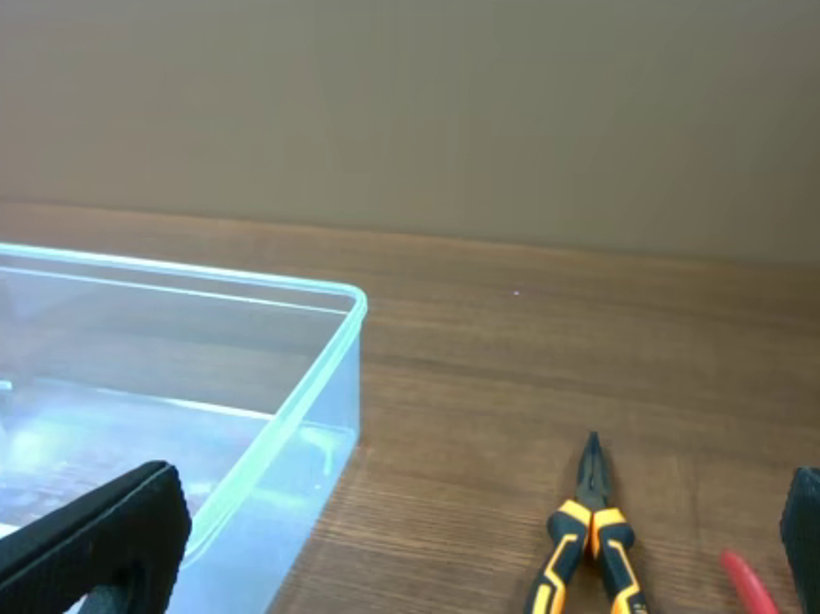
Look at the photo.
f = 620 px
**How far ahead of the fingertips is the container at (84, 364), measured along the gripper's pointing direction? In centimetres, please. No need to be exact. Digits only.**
26

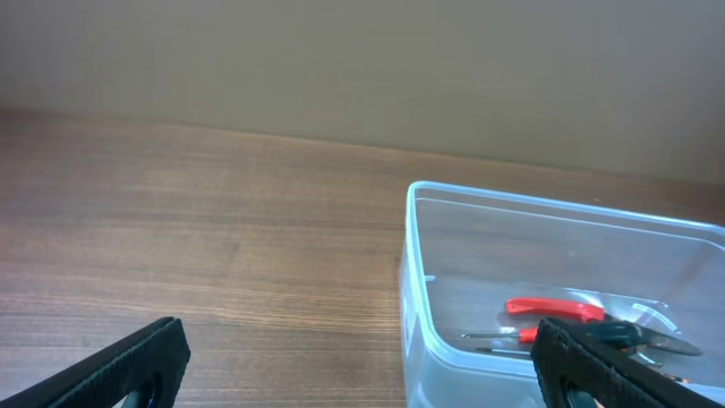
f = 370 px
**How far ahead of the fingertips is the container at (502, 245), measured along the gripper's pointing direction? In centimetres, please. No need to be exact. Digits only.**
23

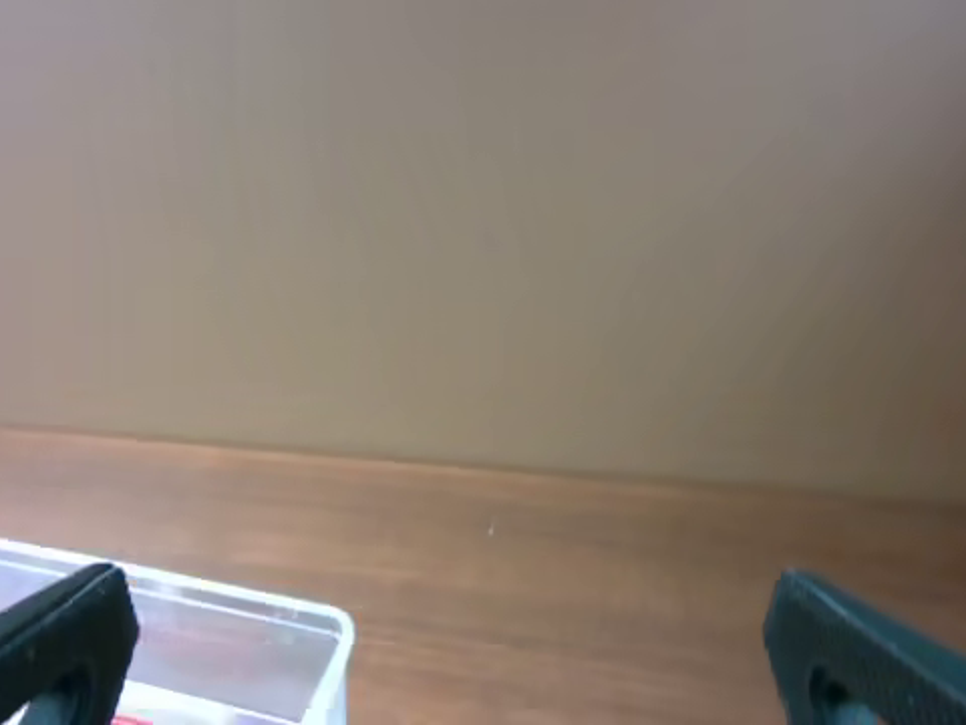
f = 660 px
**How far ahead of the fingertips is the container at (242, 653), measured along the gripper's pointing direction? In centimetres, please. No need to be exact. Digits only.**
22

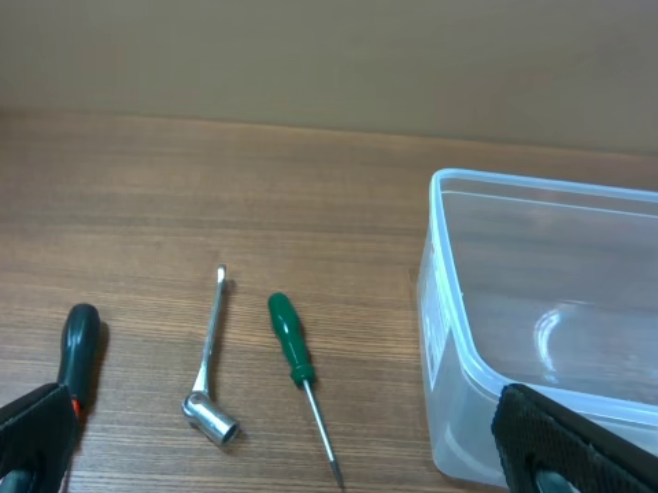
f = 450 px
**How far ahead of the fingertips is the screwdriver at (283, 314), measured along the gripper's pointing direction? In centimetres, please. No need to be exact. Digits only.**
19

